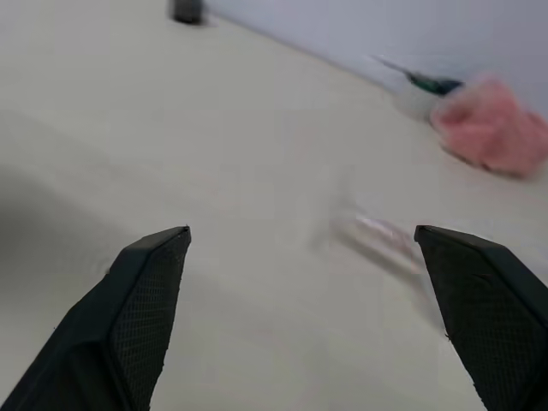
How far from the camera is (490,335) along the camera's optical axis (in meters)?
0.069

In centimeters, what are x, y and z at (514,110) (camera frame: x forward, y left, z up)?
(42.2, -30.6, 12.2)

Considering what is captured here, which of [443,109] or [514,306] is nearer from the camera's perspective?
[514,306]

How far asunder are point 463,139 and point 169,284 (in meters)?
0.469

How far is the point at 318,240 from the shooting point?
272 millimetres

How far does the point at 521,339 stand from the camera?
0.200 feet

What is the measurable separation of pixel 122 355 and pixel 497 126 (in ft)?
1.582

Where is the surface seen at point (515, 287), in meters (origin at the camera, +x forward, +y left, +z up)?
(0.064, -0.047, -0.015)

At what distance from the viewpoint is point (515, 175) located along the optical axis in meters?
0.475

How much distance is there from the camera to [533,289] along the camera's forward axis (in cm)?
6.4

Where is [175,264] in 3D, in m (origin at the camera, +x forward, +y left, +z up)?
(0.089, 0.025, -0.015)

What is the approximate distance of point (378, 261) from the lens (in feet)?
0.883

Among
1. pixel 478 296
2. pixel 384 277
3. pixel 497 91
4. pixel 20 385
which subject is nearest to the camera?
pixel 20 385

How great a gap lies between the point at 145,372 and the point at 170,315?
17 mm

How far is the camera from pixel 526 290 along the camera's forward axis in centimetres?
6.3

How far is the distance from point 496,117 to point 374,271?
296mm

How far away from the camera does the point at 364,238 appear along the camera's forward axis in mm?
285

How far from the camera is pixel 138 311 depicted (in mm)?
65

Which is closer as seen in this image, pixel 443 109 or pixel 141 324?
pixel 141 324

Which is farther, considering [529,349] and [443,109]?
[443,109]

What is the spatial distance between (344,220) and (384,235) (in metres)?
0.037

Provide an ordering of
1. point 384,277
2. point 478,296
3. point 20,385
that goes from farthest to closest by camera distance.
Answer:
point 384,277
point 478,296
point 20,385
